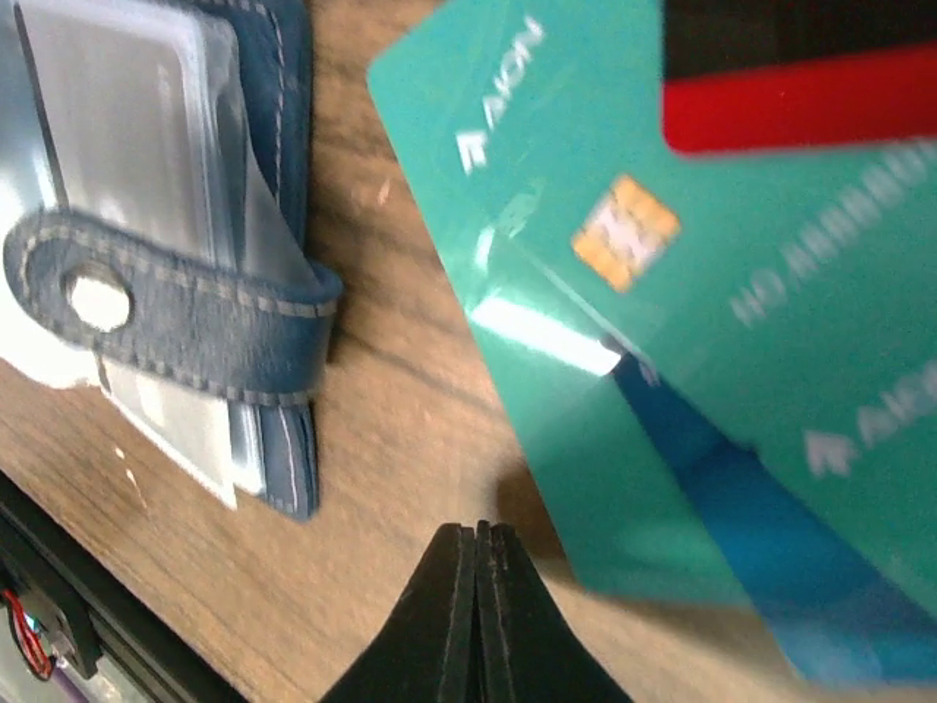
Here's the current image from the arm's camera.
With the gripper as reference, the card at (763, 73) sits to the right.
